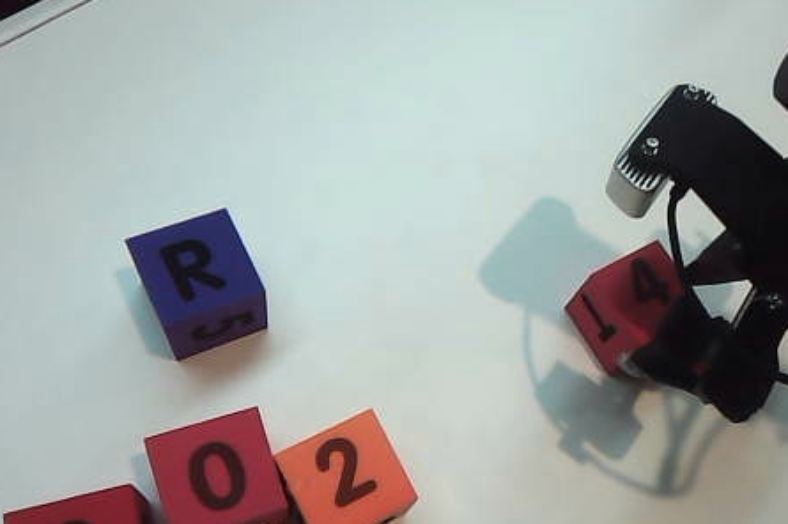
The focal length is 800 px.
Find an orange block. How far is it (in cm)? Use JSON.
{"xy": [346, 477], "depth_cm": 37.7}
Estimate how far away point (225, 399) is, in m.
0.43
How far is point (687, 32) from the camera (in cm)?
60.0
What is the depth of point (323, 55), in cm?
51.6
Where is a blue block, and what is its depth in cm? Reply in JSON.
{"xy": [199, 277], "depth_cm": 39.4}
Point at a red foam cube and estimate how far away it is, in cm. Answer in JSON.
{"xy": [617, 308], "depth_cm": 44.6}
